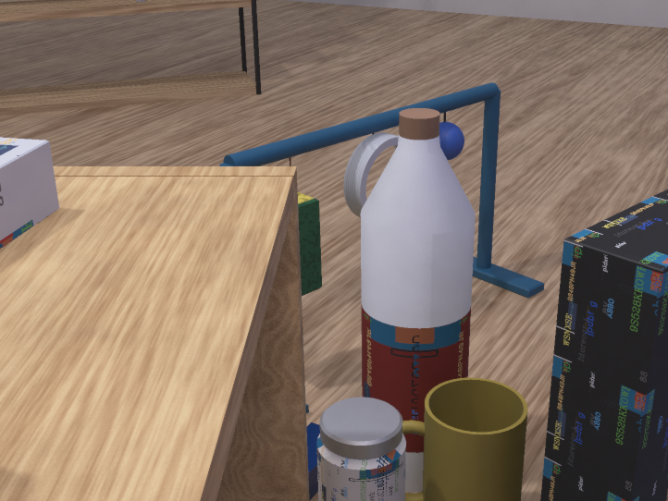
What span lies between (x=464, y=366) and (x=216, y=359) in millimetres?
427

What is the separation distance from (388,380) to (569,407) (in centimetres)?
20.6

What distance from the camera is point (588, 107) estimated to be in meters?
1.843

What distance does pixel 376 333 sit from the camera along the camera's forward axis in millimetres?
718

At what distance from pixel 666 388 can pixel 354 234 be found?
0.774 meters

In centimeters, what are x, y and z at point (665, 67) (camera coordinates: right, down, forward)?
(77.9, -43.1, 215.7)

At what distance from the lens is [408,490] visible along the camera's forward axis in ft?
2.499

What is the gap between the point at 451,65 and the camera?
2.218 m

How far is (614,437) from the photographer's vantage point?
1.725ft

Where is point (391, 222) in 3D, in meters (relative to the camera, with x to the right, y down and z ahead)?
(0.042, -0.021, 0.674)

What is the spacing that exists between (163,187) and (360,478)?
0.801 feet

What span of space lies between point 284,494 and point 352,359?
1.141 feet

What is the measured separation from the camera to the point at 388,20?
109.71 inches

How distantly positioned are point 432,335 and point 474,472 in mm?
108

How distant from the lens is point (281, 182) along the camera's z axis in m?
0.520

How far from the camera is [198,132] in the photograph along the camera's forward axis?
1736 mm

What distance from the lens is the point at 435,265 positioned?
2.228ft

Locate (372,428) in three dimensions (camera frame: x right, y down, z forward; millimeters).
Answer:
(26, 122, 626)
